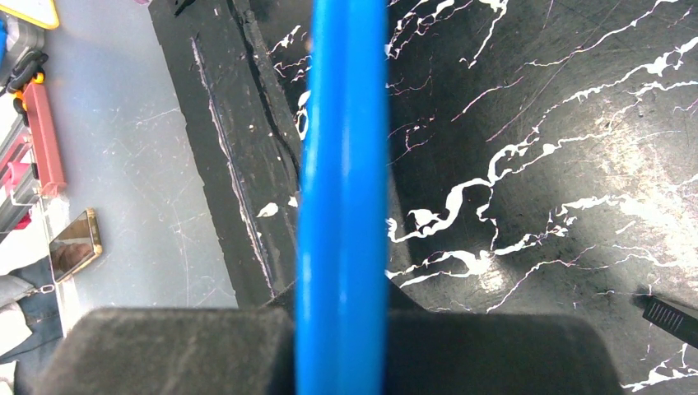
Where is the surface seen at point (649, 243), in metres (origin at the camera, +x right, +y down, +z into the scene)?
(0.172, 0.024, 0.203)

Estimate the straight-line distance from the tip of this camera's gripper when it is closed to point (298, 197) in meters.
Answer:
0.200

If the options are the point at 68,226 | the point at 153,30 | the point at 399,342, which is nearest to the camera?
the point at 399,342

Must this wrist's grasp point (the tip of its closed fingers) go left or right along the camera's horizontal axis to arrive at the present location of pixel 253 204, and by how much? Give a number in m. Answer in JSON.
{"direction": "left", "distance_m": 0.093}

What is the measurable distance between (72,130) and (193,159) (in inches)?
13.58

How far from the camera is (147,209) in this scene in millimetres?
478

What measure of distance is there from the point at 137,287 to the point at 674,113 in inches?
23.21

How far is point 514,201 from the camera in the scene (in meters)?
0.241

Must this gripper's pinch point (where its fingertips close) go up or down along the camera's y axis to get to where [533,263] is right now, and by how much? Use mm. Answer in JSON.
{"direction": "down", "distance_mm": 24}

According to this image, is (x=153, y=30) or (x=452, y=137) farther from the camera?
(x=153, y=30)

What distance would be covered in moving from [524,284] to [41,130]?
792 mm

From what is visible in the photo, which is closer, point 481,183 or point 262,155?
point 481,183

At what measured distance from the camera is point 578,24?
0.220 meters

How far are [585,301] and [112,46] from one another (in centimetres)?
65.4

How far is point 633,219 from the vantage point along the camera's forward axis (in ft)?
0.678

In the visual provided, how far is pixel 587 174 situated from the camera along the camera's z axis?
8.59 inches

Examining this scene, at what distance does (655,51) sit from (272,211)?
31.2 centimetres

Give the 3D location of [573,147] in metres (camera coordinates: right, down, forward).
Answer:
(0.140, -0.033, 0.222)

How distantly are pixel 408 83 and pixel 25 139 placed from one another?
744mm

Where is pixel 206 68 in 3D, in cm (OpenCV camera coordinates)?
(-16.6, -15.3, 41.0)

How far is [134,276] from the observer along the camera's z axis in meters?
0.499

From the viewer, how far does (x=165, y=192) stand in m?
0.456

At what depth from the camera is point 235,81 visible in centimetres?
38.5

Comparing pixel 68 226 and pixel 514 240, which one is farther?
pixel 68 226

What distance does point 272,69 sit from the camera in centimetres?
35.7

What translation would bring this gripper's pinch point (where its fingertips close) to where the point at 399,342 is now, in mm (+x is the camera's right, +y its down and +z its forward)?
(13, -3, -112)

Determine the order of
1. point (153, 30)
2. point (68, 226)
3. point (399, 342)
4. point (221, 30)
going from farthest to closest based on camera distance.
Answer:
point (68, 226) > point (153, 30) > point (221, 30) > point (399, 342)
